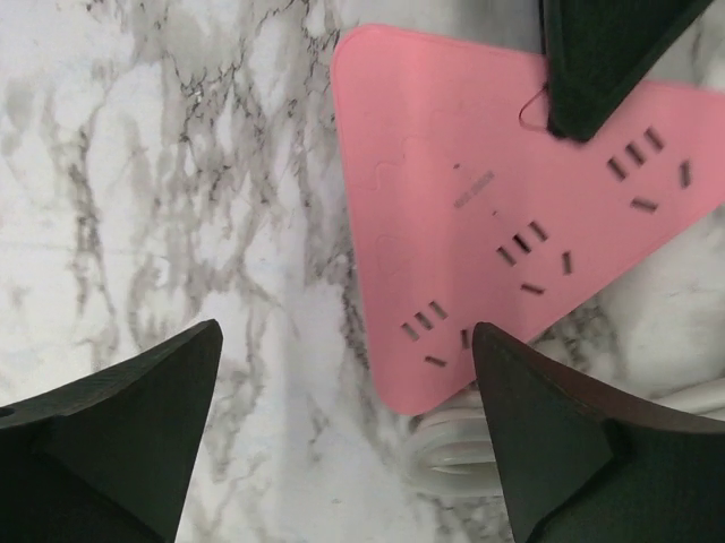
[request] Let me check the distance from the spot at pixel column 452, row 310 to the spot at pixel column 27, row 296. Give it in centimeters. No need to be exact. Say it as you would aloud.
[reply] Twenty-five centimetres
[request] Let me check the distance from the spot at pixel column 153, row 265 to the spot at pixel column 269, row 304. Give it in centimeters. No need to be exact. Say it as you would aloud.
[reply] Seven centimetres
[request] Let me check the distance from the spot at pixel column 171, row 367 to the spot at pixel column 366, row 277. Give it in centimeters. No need to be exact. Say it as you would aloud.
[reply] Eight centimetres
[request] please estimate depth for the spot at pixel column 171, row 367
Give it in centimeters. No need to be exact. Say it as you would aloud.
[reply] Eleven centimetres
[request] Would you say the spot at pixel column 27, row 296 lies more than 20 centimetres from where the camera is? Yes or no?
[reply] Yes
[request] From where this photo was taken, how far away is the spot at pixel column 452, row 310 in centimeters? No need to be exact. Say it as you would aloud.
[reply] Sixteen centimetres
